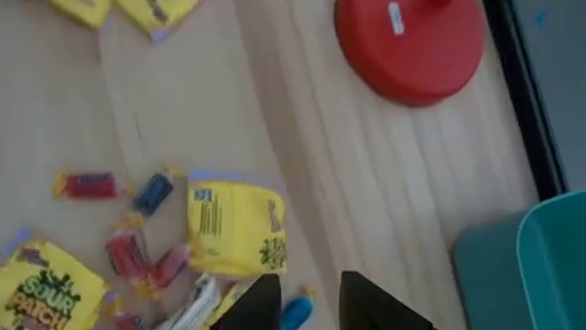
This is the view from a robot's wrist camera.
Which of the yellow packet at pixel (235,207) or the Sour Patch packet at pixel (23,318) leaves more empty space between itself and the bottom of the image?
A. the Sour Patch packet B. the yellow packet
B. the yellow packet
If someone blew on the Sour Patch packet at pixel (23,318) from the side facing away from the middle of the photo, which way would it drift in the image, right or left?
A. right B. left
A. right
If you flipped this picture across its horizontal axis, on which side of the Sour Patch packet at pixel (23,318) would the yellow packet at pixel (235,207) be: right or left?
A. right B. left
A. right
